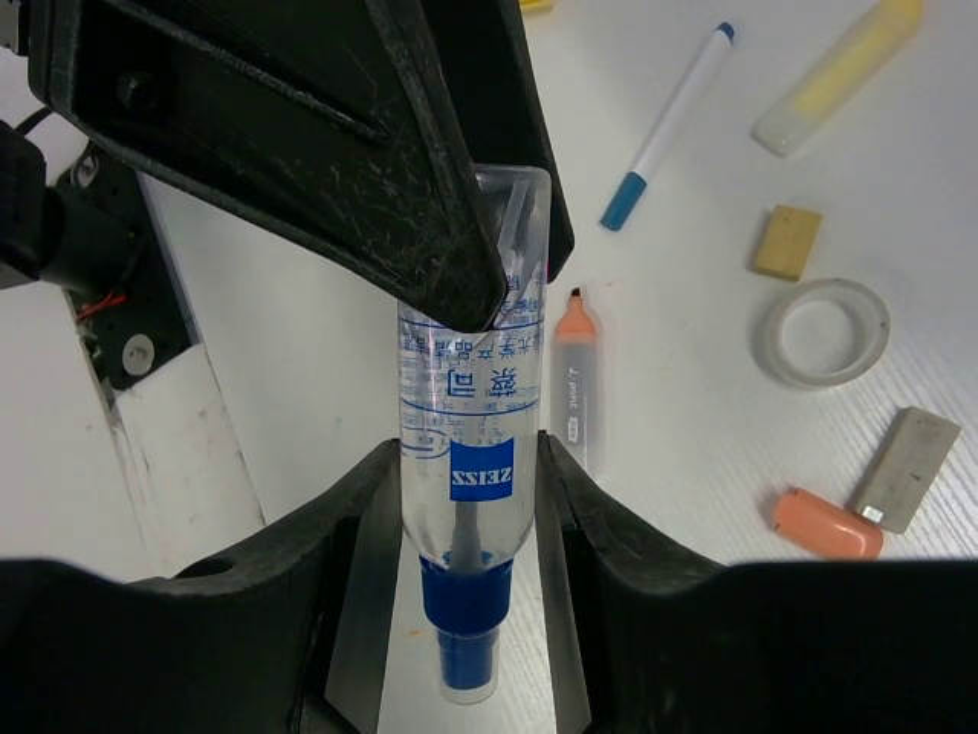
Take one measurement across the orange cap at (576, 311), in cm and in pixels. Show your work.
Physical span ~ 3.1 cm
Edges: (576, 288), (576, 343)
Span in the image = 343 - 288 = 55 px
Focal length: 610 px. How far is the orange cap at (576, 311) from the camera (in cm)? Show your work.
Distance = focal length * physical span / span in the image = 610 * 3.1 / 55 = 34.4 cm
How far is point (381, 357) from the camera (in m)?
0.37
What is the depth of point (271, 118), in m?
0.11
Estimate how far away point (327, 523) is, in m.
0.09
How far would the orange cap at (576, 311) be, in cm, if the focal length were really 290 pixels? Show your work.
Distance = focal length * physical span / span in the image = 290 * 3.1 / 55 = 16.3 cm
